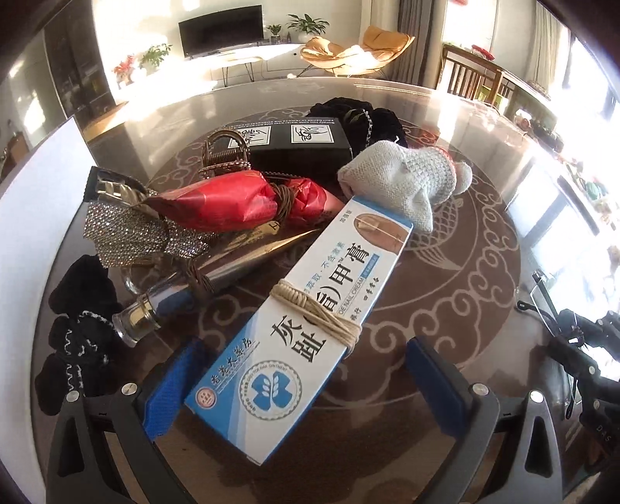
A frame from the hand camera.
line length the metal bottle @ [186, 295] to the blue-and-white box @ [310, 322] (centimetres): 6.0
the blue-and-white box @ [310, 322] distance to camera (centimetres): 8.7
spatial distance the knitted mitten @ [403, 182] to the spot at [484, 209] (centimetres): 11.2
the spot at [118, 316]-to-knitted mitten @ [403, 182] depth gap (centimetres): 2.5
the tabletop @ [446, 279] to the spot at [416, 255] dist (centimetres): 2.4
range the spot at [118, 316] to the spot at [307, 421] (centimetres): 10.3
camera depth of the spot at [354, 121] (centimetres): 15.3
